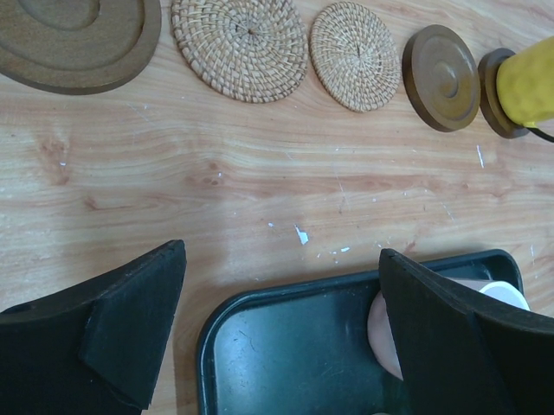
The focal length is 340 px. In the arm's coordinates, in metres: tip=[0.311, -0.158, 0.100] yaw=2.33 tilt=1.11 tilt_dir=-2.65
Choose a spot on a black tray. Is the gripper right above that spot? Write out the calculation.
Black tray: at (286, 349)
Where the gripper would land: (220, 256)
Offset right in the image ≈ 0.053 m
Offset up in the image ≈ -0.064 m
Image right, in the arm's axes = (cos(yaw), sin(yaw)) = (cos(2.33), sin(2.33)) = (-0.688, 0.725)
Image up, in the arm's axes = (-sin(yaw), cos(yaw)) = (-0.725, -0.688)
Move = offset right × image right + offset up × image up = 0.053 × (-0.688, 0.725) + (-0.064) × (-0.725, -0.688) = (0.010, 0.082) m
Goal = tip + move = (0.311, -0.158) + (0.010, 0.082) = (0.321, -0.076) m
Length of the move = √(0.010² + 0.082²) = 0.083 m
Lined up (within 0.02 m)? 0.083 ≥ 0.02, so no
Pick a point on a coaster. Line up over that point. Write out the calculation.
Coaster: at (245, 47)
Where the gripper would land: (220, 256)
Offset right in the image ≈ 0.007 m
Offset up in the image ≈ 0.151 m
Image right, in the arm's axes = (cos(yaw), sin(yaw)) = (cos(2.33), sin(2.33)) = (-0.688, 0.725)
Image up, in the arm's axes = (-sin(yaw), cos(yaw)) = (-0.725, -0.688)
Move = offset right × image right + offset up × image up = 0.007 × (-0.688, 0.725) + 0.151 × (-0.725, -0.688) = (-0.114, -0.099) m
Goal = tip + move = (0.311, -0.158) + (-0.114, -0.099) = (0.197, -0.257) m
Length of the move = √((-0.114)² + (-0.099)²) = 0.151 m
Lined up to begin with (within 0.02 m)? 0.151 ≥ 0.02, so no
